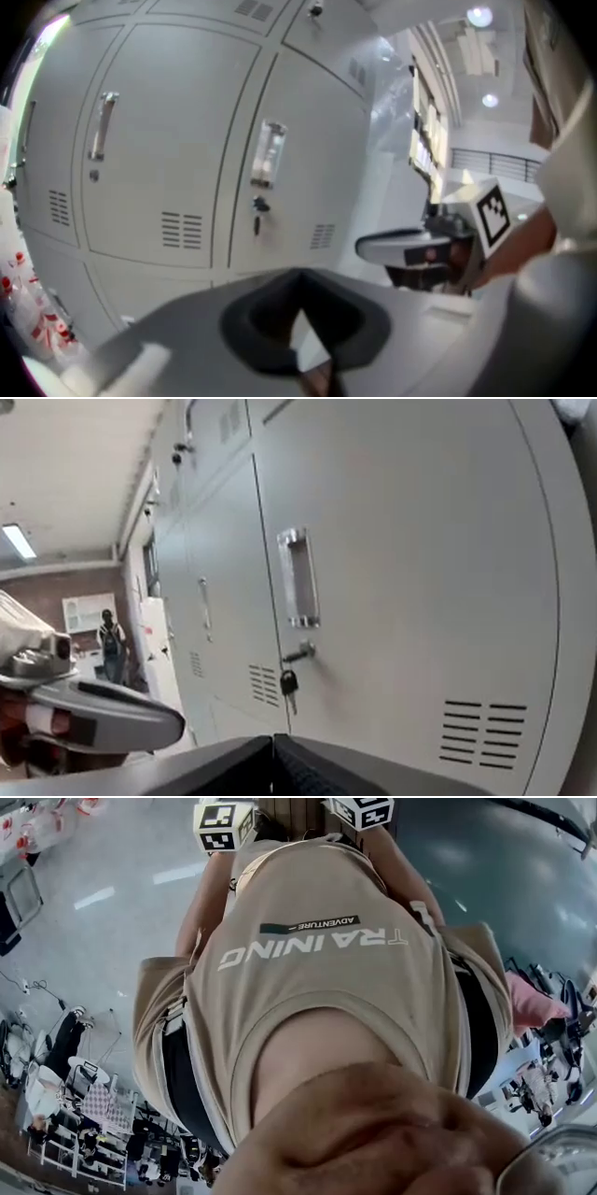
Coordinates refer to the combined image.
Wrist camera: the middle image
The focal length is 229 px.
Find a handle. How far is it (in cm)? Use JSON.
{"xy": [296, 577], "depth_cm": 25.9}
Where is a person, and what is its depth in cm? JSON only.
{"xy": [107, 638], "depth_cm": 330.9}
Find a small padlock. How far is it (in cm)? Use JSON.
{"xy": [287, 684], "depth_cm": 24.2}
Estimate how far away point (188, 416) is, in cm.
42.8
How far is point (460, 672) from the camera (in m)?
0.150
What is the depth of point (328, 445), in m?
0.198
